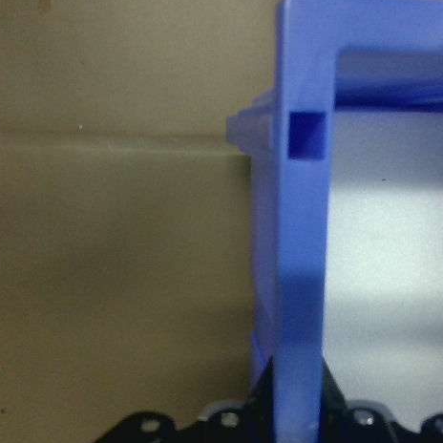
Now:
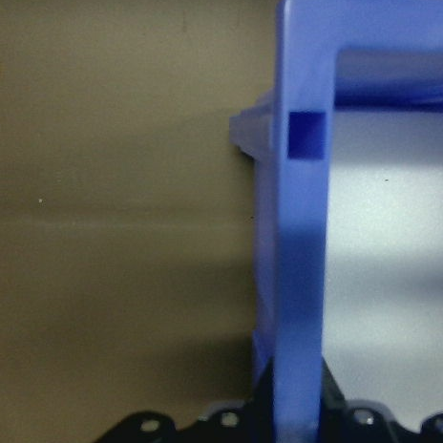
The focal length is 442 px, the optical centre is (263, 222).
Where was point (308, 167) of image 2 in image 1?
moved
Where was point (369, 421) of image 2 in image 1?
on the gripper
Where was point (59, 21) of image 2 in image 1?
out of view
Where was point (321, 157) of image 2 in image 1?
moved
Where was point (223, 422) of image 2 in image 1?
on the gripper
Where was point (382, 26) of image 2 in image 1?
moved
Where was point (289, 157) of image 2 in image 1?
moved
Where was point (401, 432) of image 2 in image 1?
on the gripper
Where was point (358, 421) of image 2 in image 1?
on the gripper
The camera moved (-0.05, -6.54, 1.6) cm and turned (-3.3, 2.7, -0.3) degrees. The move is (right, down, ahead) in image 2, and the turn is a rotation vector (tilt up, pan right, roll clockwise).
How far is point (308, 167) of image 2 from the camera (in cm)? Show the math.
In image 1: it moved, so can't triangulate
Depth ≈ 10.2 cm
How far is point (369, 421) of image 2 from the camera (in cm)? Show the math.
In image 1: it moves with the camera, so can't triangulate
Depth ≈ 11.1 cm
